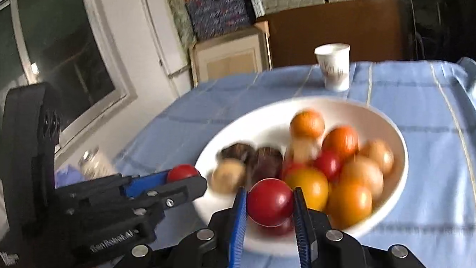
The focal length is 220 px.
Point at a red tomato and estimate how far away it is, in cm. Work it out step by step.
Pixel: (269, 198)
Endpoints: (269, 178), (269, 226)
Apparent span = 226 - 178 = 48 px
Physical span ≈ 2.7 cm
Depth = focal length · physical span / apparent span = 220 · 2.7 / 48 = 12.4 cm
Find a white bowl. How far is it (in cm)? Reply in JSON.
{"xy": [266, 125], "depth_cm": 35.0}
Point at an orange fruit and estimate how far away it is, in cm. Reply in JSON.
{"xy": [313, 182], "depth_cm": 16.0}
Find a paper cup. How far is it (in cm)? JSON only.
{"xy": [332, 57], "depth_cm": 39.1}
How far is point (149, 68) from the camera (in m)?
1.29
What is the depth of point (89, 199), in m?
0.13
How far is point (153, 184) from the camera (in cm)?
16.8
